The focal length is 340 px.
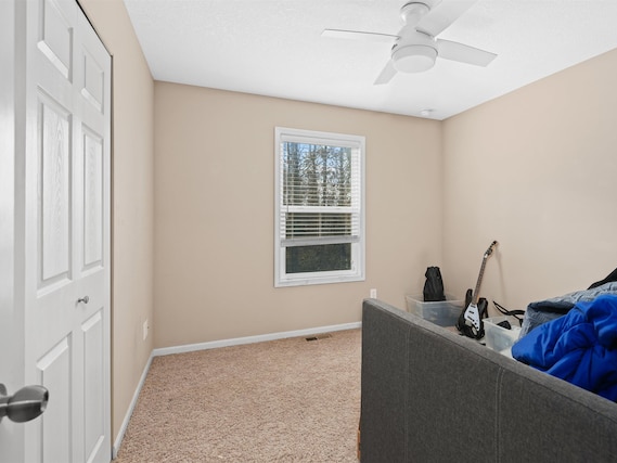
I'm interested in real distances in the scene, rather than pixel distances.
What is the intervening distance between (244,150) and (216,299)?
1479mm

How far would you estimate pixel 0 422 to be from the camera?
0.54m

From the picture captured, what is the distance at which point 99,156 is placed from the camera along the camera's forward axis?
63.1 inches

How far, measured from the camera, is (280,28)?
2272 millimetres

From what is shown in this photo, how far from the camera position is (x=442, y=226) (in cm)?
420

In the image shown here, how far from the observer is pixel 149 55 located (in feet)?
8.81

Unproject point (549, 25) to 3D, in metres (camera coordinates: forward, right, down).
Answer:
(2.15, 1.56, -1.33)

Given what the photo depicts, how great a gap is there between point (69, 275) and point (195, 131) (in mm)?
2233

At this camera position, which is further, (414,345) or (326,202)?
(326,202)

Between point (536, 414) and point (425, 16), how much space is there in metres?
1.95

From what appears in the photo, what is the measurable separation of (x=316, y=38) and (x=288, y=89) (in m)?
0.92

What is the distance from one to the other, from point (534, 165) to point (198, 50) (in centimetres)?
301

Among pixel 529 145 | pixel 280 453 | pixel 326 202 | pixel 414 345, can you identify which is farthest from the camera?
pixel 326 202

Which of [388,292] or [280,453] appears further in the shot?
[388,292]

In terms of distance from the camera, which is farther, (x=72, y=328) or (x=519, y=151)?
(x=519, y=151)

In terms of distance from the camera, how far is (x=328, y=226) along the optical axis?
380 cm

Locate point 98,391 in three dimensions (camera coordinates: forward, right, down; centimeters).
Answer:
(158, -95, 73)

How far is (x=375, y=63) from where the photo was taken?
107 inches

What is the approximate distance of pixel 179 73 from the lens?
9.72ft

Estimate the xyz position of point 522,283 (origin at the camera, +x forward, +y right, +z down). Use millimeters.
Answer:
(3177, 2038, 496)

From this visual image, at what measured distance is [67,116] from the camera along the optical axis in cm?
126

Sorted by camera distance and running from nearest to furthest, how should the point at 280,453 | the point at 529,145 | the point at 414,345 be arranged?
the point at 414,345, the point at 280,453, the point at 529,145

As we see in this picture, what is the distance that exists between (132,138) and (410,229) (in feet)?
9.95
